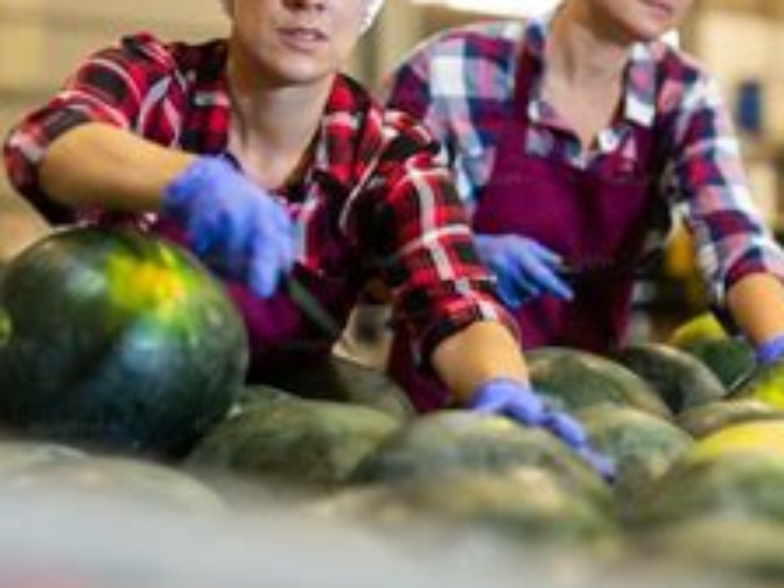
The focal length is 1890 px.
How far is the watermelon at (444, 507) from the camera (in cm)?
135.0
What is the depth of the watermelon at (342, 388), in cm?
241.8
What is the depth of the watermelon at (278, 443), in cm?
188.8
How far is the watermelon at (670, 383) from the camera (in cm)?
265.7
